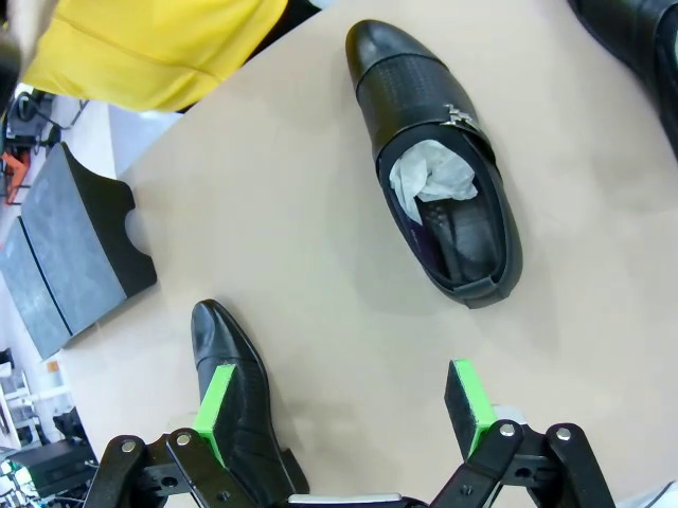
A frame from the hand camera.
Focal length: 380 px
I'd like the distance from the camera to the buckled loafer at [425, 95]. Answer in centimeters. Its depth is about 25.8 cm.
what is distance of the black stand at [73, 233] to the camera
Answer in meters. The camera is 0.453 m from the black stand at [73, 233].
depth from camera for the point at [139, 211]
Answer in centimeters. 51.0 cm or so.
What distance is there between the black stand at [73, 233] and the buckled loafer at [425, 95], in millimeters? The distance is about 487 mm.
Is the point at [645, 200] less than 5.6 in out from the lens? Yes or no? no
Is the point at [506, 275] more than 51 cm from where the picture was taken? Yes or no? no
